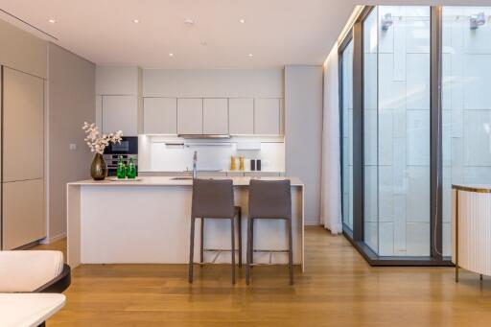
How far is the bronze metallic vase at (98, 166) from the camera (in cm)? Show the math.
Edges: (98, 153), (98, 180)
Physical span ≈ 31.0 cm
Span in pixels = 180 − 153 = 27 px
Focal length ≈ 350 px
Depth = focal length × physical span / span in pixels = 350 × 31.0 / 27 = 401.9 cm
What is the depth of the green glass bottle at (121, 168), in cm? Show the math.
Edges: (121, 155), (121, 179)
Physical span ≈ 28.5 cm
Span in pixels = 179 − 155 = 24 px
Depth = focal length × physical span / span in pixels = 350 × 28.5 / 24 = 415.6 cm
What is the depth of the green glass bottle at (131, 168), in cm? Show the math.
Edges: (131, 157), (131, 179)
Physical span ≈ 26.4 cm
Span in pixels = 179 − 157 = 22 px
Depth = focal length × physical span / span in pixels = 350 × 26.4 / 22 = 420.0 cm
